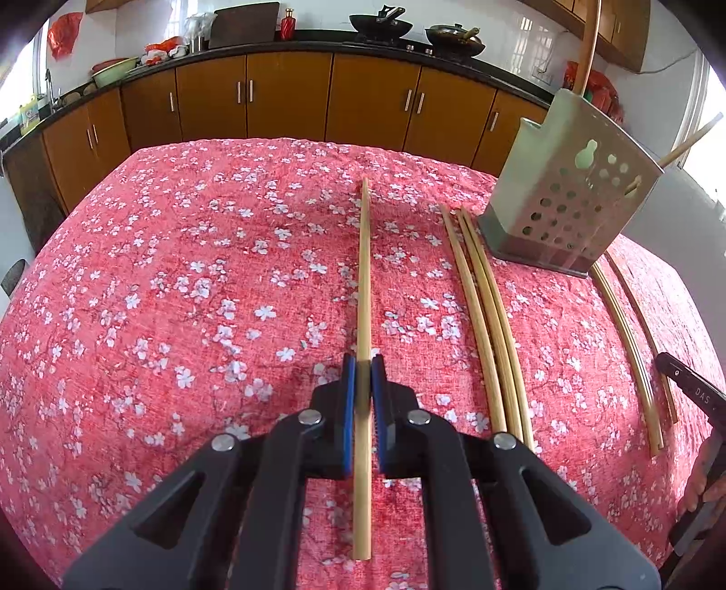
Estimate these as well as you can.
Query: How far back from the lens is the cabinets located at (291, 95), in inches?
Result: 38.5 in
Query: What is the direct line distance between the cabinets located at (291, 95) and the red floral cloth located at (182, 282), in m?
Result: 1.230 m
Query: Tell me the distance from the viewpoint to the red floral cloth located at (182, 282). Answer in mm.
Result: 145 mm
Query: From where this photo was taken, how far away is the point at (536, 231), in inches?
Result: 7.3 in
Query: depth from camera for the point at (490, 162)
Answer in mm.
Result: 1251 mm
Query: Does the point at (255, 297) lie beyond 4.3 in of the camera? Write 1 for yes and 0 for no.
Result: 1
